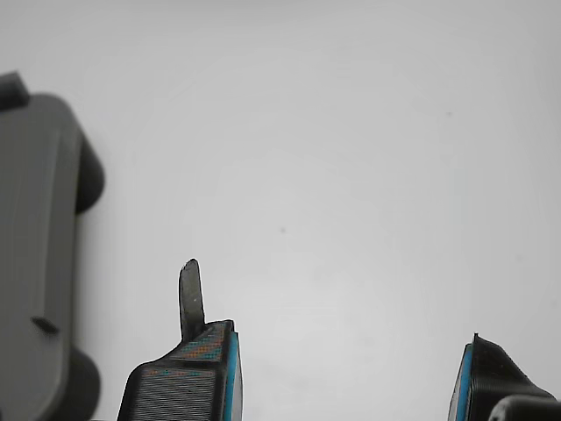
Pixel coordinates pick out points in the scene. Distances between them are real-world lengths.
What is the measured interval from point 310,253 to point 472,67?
162mm

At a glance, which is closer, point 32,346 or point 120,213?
point 32,346

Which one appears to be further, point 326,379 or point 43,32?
point 43,32

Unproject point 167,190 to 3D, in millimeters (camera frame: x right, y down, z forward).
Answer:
(-66, -18, 323)

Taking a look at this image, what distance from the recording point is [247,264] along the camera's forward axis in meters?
0.303

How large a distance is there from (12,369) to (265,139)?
18.6 cm

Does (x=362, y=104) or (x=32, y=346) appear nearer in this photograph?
(x=32, y=346)

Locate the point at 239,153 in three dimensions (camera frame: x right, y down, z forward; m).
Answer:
(-0.028, -0.039, 0.331)

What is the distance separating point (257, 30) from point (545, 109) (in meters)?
0.191

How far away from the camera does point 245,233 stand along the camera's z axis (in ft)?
1.018

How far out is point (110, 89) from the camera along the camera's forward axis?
1.169ft

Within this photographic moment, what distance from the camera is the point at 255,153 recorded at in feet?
1.085

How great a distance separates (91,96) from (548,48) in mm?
305

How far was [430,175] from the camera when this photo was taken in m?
0.321

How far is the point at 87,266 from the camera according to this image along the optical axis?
0.306 m

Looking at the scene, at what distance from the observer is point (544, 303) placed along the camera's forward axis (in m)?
0.286

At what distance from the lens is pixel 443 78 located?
1.147 feet

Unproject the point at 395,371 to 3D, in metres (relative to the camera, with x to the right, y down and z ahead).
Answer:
(0.050, 0.070, 0.276)

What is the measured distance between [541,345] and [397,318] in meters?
0.078

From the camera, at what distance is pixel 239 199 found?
1.046ft

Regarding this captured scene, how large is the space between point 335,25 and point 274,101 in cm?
7.3
